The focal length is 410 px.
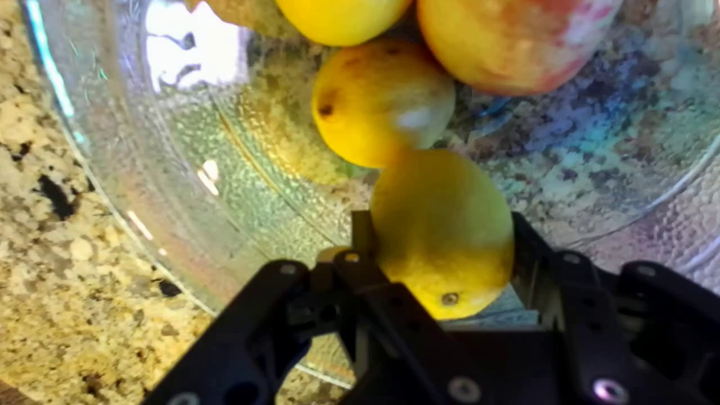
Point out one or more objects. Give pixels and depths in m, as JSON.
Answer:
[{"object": "yellow fruit", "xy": [370, 112], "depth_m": 0.165}, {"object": "yellow-green fruit", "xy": [450, 281], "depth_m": 0.138}, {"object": "larger reddish-yellow fruit", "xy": [512, 39], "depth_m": 0.136}]

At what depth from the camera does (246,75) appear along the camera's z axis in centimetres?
22.8

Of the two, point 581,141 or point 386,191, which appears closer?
point 386,191

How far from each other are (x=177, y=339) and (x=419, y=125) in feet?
0.85

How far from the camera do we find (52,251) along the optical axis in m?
0.29

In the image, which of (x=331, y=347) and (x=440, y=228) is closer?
(x=440, y=228)

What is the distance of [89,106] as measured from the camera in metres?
0.15

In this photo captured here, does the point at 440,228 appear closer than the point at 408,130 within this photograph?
Yes

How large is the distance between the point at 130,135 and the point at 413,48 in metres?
0.12

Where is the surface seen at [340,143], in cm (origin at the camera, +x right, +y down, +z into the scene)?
(-0.9, -2.6, 17.5)

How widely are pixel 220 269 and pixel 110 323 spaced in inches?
7.76

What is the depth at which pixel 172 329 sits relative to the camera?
312 mm

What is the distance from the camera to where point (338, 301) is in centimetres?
11.5

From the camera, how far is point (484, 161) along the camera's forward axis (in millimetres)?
235

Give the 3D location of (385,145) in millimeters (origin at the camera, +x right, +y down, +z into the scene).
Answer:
(9, -24, 172)

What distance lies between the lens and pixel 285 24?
216 millimetres

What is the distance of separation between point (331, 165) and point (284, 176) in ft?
0.09

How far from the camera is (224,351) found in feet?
0.28
